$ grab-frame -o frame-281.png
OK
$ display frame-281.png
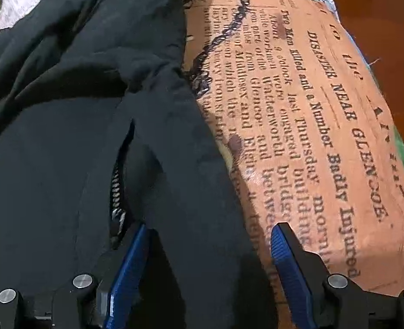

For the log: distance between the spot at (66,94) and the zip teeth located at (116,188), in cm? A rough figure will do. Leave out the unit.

10

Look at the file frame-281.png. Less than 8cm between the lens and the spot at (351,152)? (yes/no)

no

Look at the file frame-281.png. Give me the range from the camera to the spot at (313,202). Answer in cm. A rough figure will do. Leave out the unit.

13

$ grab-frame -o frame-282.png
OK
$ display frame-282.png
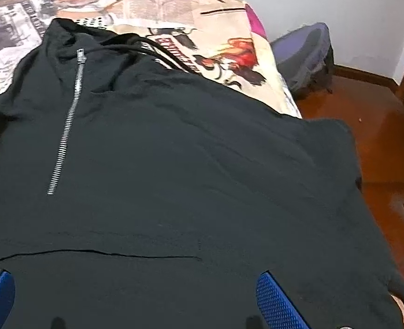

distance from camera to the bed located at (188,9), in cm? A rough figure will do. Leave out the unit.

63

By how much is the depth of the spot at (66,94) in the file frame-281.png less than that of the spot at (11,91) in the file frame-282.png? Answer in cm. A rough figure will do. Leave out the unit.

12

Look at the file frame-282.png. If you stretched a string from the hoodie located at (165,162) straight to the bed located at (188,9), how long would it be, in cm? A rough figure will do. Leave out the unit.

54

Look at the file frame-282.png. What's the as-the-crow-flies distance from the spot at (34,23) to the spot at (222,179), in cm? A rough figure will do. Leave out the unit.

61

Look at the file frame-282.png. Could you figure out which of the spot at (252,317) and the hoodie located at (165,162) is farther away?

hoodie located at (165,162)

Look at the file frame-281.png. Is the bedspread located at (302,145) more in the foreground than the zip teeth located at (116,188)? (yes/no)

no

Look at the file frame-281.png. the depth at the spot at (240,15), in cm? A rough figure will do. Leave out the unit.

22

